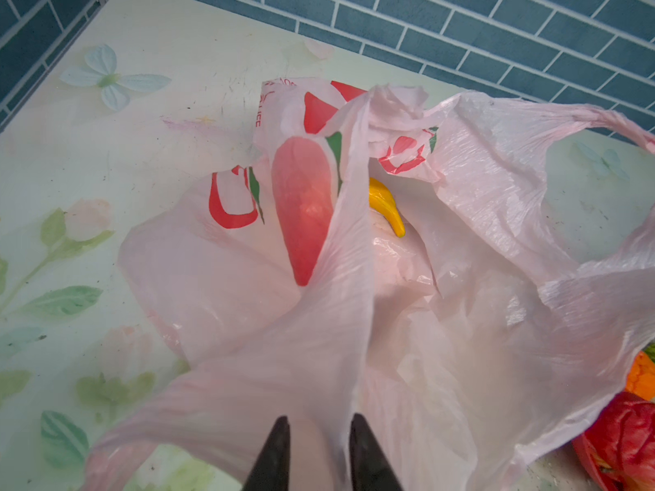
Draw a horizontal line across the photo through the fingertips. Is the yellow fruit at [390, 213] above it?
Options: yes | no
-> yes
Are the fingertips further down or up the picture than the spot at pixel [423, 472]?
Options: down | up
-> up
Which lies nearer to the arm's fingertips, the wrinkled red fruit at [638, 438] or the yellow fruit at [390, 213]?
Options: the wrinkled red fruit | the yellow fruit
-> the yellow fruit
